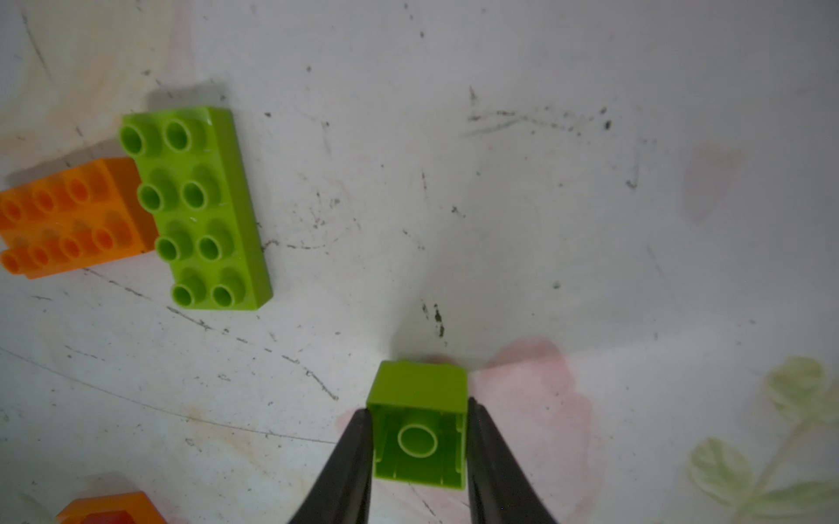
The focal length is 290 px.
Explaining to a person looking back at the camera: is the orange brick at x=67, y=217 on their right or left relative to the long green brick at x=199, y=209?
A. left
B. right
B
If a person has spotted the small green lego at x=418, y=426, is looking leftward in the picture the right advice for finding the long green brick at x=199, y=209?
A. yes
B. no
A
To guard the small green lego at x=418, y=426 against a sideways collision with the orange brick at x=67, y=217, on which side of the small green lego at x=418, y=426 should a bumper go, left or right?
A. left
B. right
A
